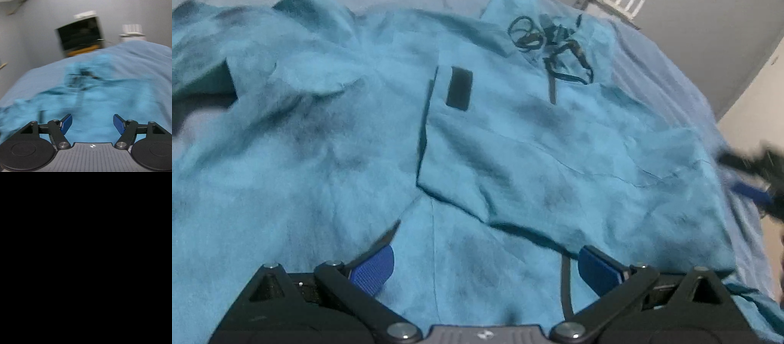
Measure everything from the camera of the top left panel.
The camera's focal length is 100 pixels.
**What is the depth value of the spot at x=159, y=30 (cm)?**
About 133.2 cm.

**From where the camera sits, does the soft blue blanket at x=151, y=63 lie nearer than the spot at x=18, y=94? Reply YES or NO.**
YES.

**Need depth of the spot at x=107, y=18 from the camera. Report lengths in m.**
About 1.492 m.

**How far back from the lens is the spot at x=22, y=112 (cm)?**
About 47.3 cm.

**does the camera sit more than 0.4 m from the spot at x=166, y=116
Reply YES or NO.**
NO.

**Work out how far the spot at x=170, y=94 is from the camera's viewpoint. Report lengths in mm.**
About 265 mm.

